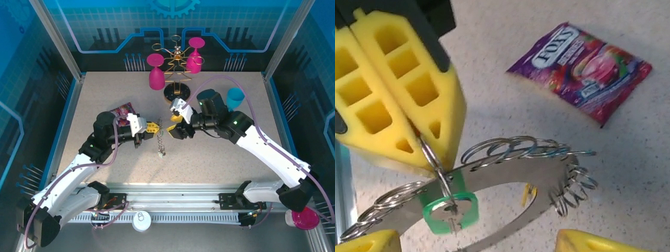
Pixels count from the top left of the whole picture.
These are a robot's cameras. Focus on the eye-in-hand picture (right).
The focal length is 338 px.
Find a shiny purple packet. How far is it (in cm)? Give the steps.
Location: (579, 71)
Endpoints: (535, 42), (628, 96)
Span in pixels = √((628 − 535)² + (96 − 42)²) = 108 px
True span ≈ 16.1 cm
Distance from the camera = focal length × true span ÷ span in pixels = 338 × 16.1 ÷ 108 = 50.4 cm
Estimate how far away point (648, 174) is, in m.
0.413
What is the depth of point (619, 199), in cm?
39.9
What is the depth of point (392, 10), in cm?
12.7
